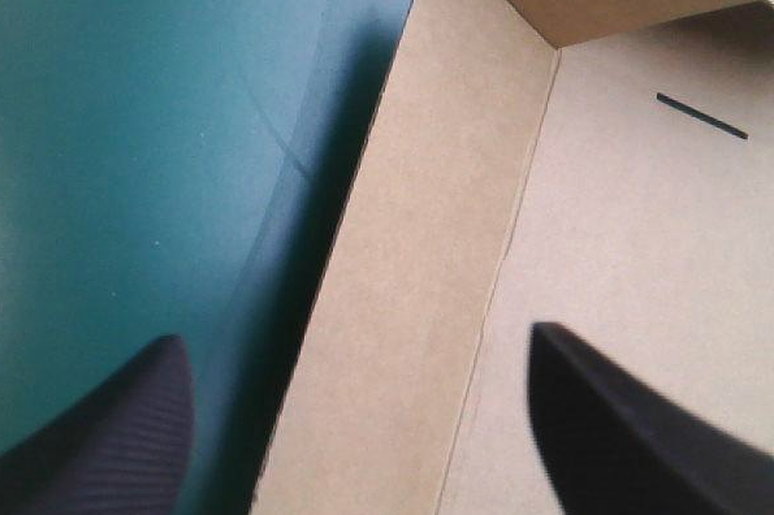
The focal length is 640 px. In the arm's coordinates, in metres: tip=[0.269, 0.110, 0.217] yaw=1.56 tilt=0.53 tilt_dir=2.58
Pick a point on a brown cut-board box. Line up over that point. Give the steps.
Brown cut-board box: at (632, 267)
Going straight down, the gripper lands at: (251, 315)
Error right in the picture ≈ 0.190 m
Error up in the picture ≈ 0.013 m
Picture right, in the arm's axes = (cos(yaw), sin(yaw)) = (cos(1.56), sin(1.56)) = (0.011, 1.000)
Picture up, in the arm's axes = (-sin(yaw), cos(yaw)) = (-1.000, 0.011)
Move = error right × picture right + error up × picture up = 0.190 × (0.011, 1.000) + 0.013 × (-1.000, 0.011) = (-0.011, 0.190) m
New position = tip + move = (0.269, 0.110) + (-0.011, 0.190) = (0.258, 0.300) m
Length of the move = √((-0.011)² + 0.190²) = 0.190 m
Already lined up (within 0.02 m)? 0.190 ≥ 0.02, so no
